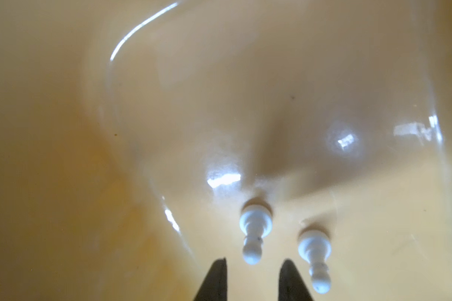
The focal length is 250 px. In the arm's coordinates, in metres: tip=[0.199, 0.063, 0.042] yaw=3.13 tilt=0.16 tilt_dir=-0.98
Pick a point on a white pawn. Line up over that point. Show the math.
White pawn: at (315, 245)
Going straight down, the gripper lands at: (254, 251)
Offset right in the picture: about 0.027 m
Offset up in the picture: about -0.008 m, ignoring height (the point only appears above the landing spot because of the viewpoint)
Picture right, in the arm's axes = (cos(yaw), sin(yaw)) = (cos(3.13), sin(3.13)) = (-1.000, 0.012)
Picture up, in the arm's axes = (-sin(yaw), cos(yaw)) = (-0.012, -1.000)
Move = offset right * picture right + offset up * picture up = 0.027 * (-1.000, 0.012) + (-0.008) * (-0.012, -1.000) = (-0.027, 0.008) m
Goal = tip + move = (0.199, 0.063) + (-0.027, 0.008) = (0.172, 0.071) m
Length of the move = sqrt((-0.027)^2 + 0.008^2) = 0.028 m
Lined up before moving (within 0.02 m)? 0.028 >= 0.02, so no
